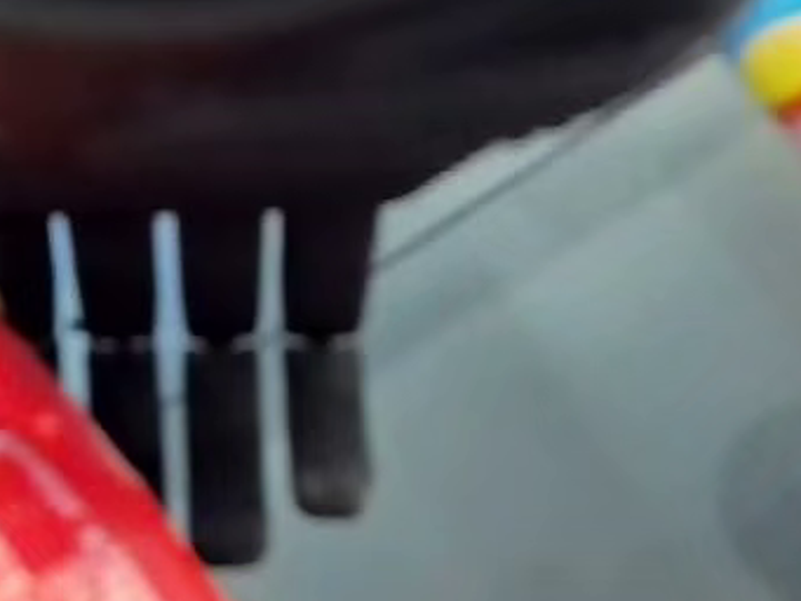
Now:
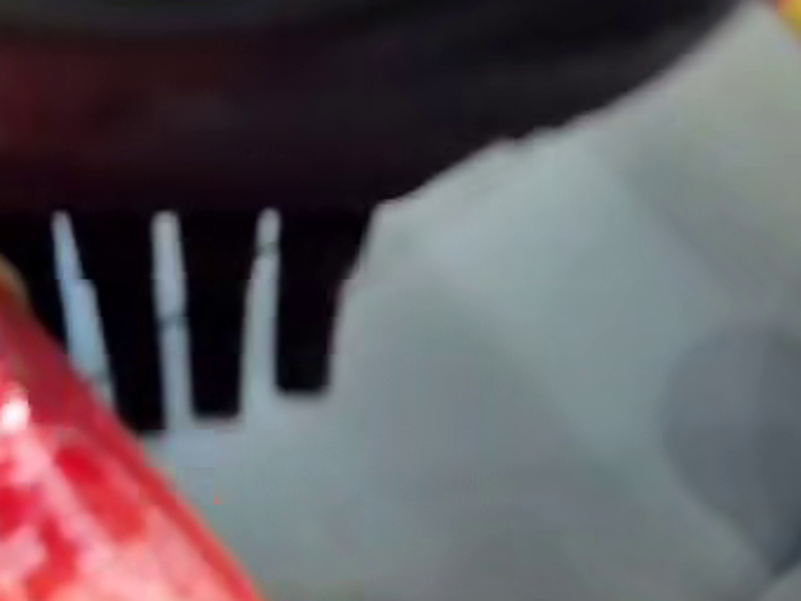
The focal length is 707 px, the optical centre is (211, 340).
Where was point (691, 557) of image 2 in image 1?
out of view
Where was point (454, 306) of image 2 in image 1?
[529, 348]
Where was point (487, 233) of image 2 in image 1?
[574, 278]
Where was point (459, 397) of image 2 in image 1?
[521, 436]
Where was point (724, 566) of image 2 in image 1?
out of view
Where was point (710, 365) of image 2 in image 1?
[783, 434]
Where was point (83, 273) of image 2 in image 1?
on the gripper
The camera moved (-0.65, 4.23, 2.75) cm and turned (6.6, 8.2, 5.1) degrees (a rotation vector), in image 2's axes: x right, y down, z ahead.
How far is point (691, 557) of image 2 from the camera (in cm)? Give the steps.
In image 1: out of view, so can't triangulate
Depth by eye ≈ 25.5 cm
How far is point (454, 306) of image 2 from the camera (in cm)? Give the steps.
In image 1: (529, 348)
Lens distortion: small
Corrected for the turn = (529, 348) rotated by (-6.6, -8.2, -5.1) degrees = (418, 405)
Disparity in y = 405 - 306 = 99 px
Pixels from centre = 405 - 340 = 65 px
Depth = (focal length × move down - pixels from centre × move ahead) / disparity = (707 × 4.23 - 65 × 2.75) / 99 = (2990.61 - 178.75) / 99 = 2811.86 / 99 = 28.4 cm
